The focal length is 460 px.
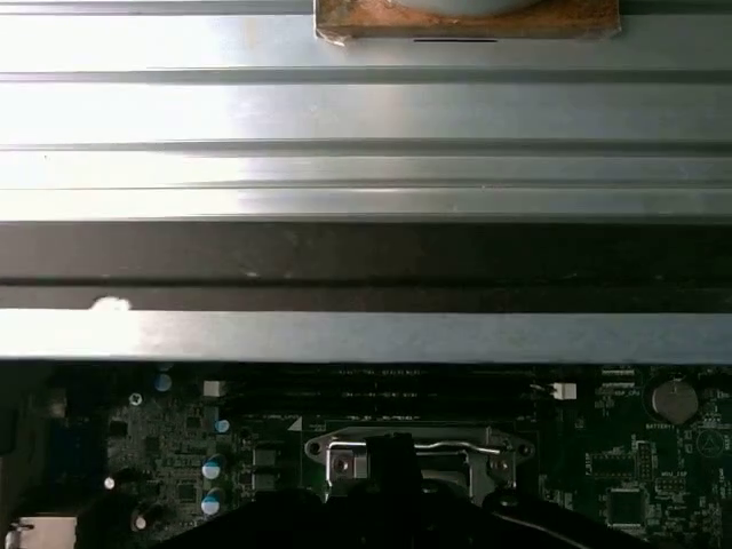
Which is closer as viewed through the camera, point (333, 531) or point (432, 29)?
point (333, 531)

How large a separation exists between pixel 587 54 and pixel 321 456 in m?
0.247

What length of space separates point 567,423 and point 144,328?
0.647 feet

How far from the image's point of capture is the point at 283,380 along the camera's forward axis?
20.3 centimetres

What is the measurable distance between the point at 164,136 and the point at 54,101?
0.063 meters

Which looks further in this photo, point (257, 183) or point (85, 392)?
point (257, 183)

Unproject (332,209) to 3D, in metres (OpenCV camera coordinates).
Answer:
(-0.016, -0.036, 0.238)

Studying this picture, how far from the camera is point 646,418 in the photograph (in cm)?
20.4

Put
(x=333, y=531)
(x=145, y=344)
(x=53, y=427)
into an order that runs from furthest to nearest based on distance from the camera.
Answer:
(x=53, y=427)
(x=333, y=531)
(x=145, y=344)

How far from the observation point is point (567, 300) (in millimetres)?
60

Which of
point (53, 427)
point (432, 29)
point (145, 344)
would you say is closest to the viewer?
point (145, 344)

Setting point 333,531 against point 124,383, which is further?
point 124,383

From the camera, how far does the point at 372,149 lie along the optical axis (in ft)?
0.788

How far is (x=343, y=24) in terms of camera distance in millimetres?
233

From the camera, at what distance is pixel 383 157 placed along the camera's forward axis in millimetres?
240

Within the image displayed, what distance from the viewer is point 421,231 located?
2.33 inches

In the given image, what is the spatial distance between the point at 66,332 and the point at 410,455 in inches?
3.71

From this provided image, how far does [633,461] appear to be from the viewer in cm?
20.3

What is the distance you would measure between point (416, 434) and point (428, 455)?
0.010 meters

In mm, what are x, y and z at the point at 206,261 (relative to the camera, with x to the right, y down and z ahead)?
(-21, -2, 59)

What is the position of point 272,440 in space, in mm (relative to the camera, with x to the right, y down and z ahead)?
(-41, 73, 204)

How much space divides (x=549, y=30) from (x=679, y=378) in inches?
7.23

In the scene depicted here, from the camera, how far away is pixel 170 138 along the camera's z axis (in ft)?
0.786
